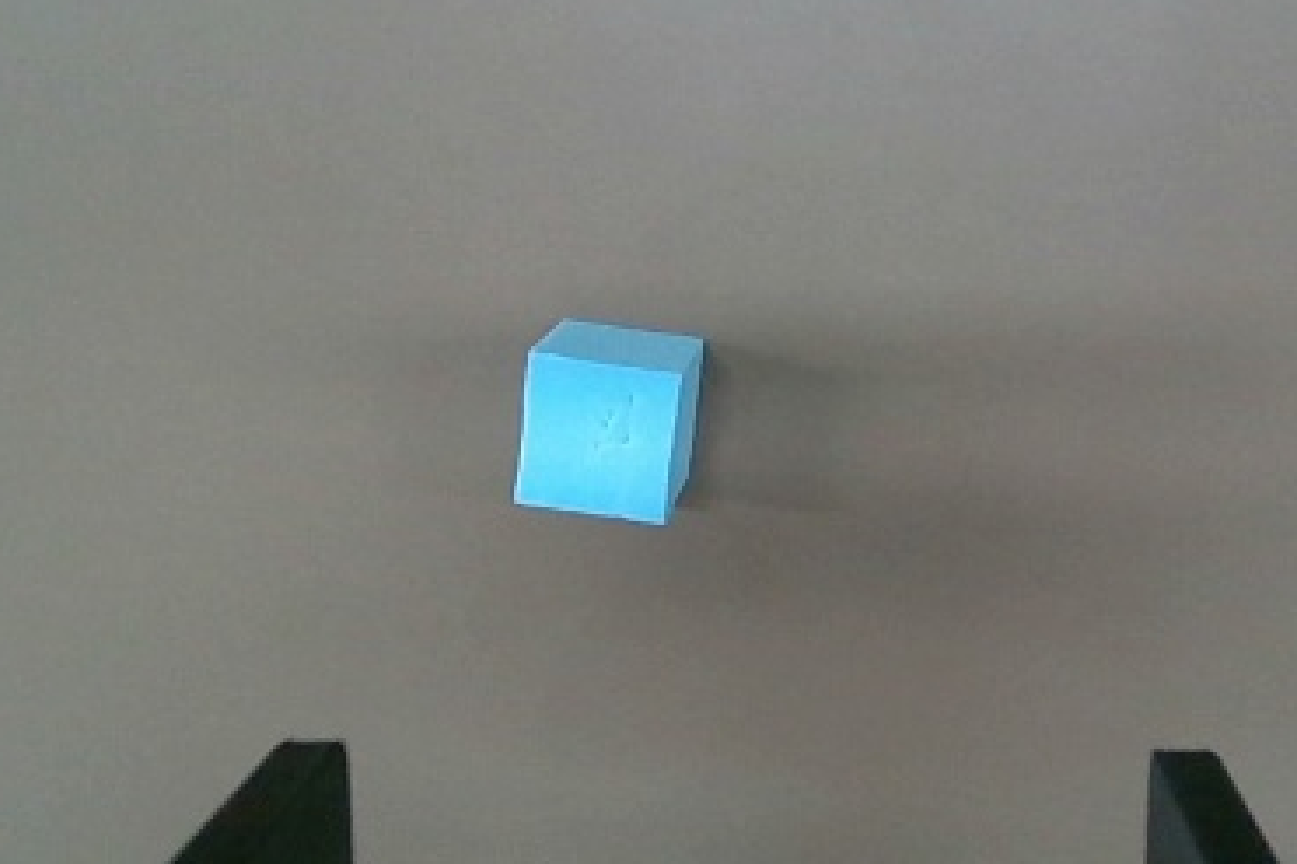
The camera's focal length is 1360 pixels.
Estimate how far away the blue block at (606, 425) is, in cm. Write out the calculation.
Actual size ≈ 7.0 cm
Endpoints: (594, 511), (620, 331)
Size in pixels = √((620 - 594)² + (511 - 331)²) = 182 px
Distance = focal length · actual size / size in pixels = 1360 · 7.0 / 182 = 52.3 cm
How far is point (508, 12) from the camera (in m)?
0.54
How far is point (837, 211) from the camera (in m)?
0.55
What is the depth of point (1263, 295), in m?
0.55
